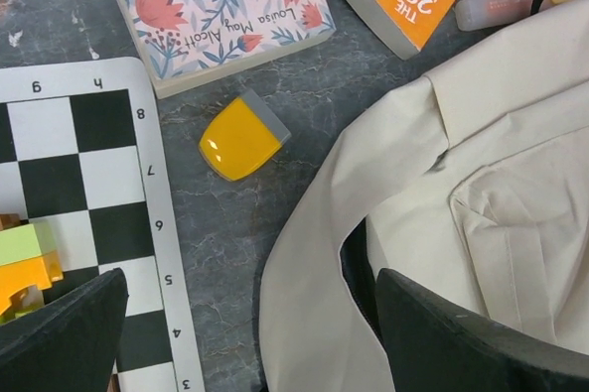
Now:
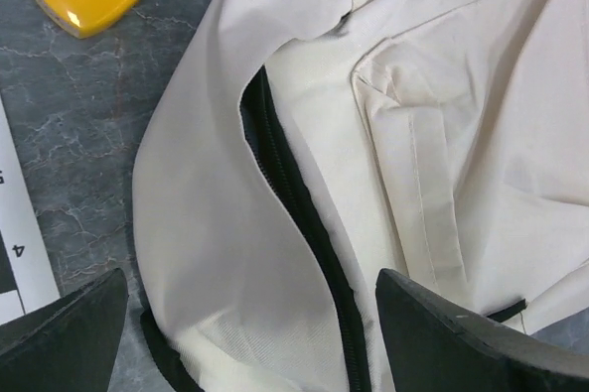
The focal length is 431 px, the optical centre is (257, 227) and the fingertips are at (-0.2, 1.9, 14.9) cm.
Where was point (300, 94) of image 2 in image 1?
[402, 216]
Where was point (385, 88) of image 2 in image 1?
[482, 210]
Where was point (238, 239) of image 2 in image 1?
[339, 344]
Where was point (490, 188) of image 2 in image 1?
out of view
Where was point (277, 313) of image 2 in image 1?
out of view
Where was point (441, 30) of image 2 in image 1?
[539, 157]
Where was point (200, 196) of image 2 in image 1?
[311, 305]
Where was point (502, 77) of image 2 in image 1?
out of view
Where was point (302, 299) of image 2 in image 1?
out of view
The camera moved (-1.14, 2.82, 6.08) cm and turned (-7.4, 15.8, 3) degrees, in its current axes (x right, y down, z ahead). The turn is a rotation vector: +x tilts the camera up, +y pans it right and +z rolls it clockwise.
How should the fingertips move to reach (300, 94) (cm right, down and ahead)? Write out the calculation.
Match in image 1: (402, 216)
Lens distortion: small
Without the rotation = (402, 216) rotated by (7.4, -15.8, -3) degrees = (277, 157)
Parallax in y = 157 - 94 = 63 px
Pixels from centre = 157 - 227 = -70 px
Depth = (focal length * move down - pixels from centre * move ahead) / parallax = (431 * 2.82 - (-70) * 6.08) / 63 = (1215.42 - (-425.6)) / 63 = 1641.02 / 63 = 26.0 cm
Right of the camera = (x - centre x) * depth / focal length = (300 - 257) * 26.0 / 431 = 2.6 cm
Down from the camera = (y - centre y) * depth / focal length = (94 - 227) * 26.0 / 431 = -8.0 cm
From the fingertips = (right, down, depth) - fingertips = (2.6, -8.0, 26.0) - (-0.2, 1.9, 14.9) = (2.8, -9.9, 11.1) cm
Between the fingers? no
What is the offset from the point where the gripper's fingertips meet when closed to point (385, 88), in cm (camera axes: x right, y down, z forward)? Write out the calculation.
Match in image 1: (482, 210)
Lens distortion: small
Without the rotation = (482, 210) rotated by (7.4, -15.8, -3) degrees = (346, 150)
Parallax in y = 150 - 88 = 62 px
Pixels from centre = 150 - 227 = -77 px
Depth = (focal length * move down - pixels from centre * move ahead) / parallax = (431 * 2.82 - (-77) * 6.08) / 62 = (1215.42 - (-468.16)) / 62 = 1683.58 / 62 = 27.2 cm
Right of the camera = (x - centre x) * depth / focal length = (385 - 257) * 27.2 / 431 = 8.1 cm
Down from the camera = (y - centre y) * depth / focal length = (88 - 227) * 27.2 / 431 = -8.8 cm
From the fingertips = (right, down, depth) - fingertips = (8.1, -8.8, 27.2) - (-0.2, 1.9, 14.9) = (8.3, -10.7, 12.3) cm
Between the fingers? no
